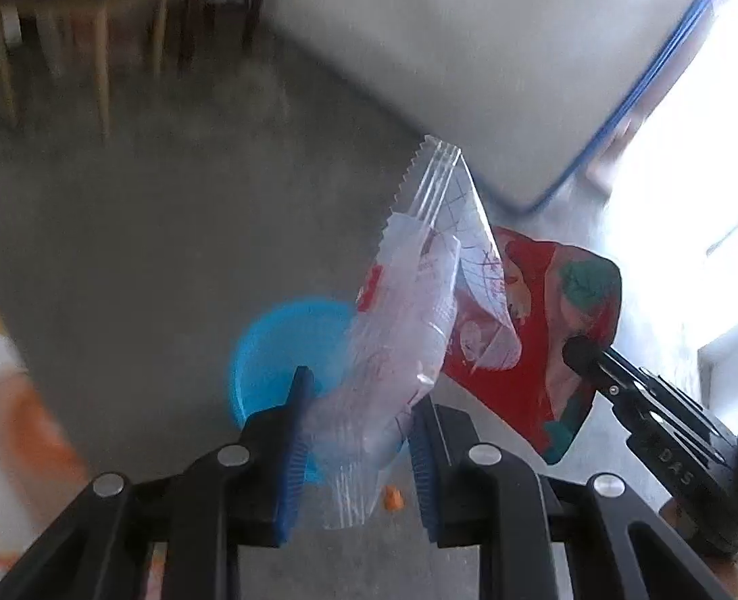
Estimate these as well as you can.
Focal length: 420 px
I'd like the distance from the camera to the round bin. I need it in cm. Answer in a sentence. Answer: Judging by eye, the round bin is 55.7 centimetres from the camera.
Does the photo show a grey concrete floor? Write 1 for yes and 0 for no. Answer: 1
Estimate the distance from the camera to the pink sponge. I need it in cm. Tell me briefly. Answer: I can't see the pink sponge here.
